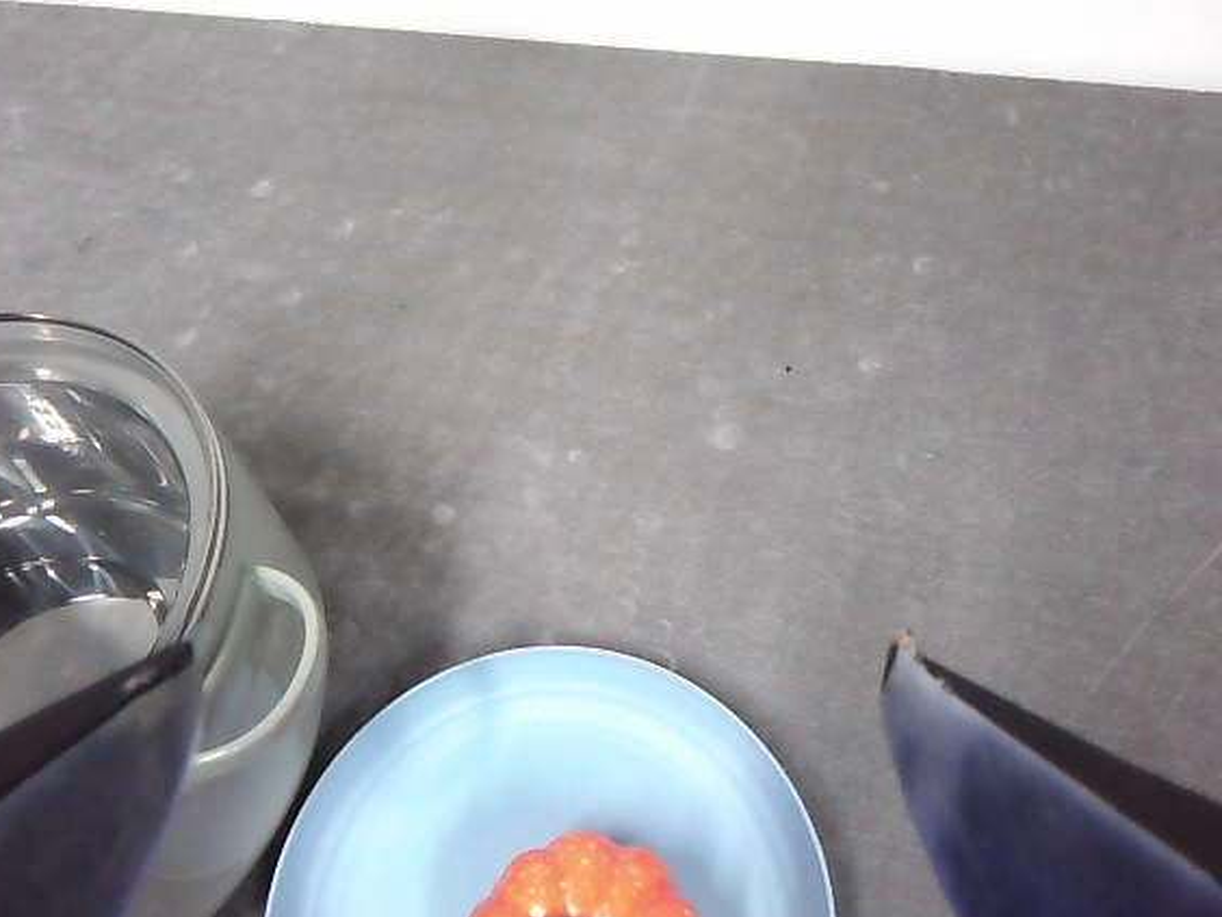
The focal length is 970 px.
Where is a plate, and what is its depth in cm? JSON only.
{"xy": [516, 748], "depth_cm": 39.9}
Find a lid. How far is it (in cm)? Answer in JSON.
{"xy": [31, 504], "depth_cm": 42.4}
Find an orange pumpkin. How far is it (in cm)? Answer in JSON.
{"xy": [607, 885], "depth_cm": 31.3}
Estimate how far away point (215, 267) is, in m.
0.61
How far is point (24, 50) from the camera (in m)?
0.80
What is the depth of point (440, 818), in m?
0.39
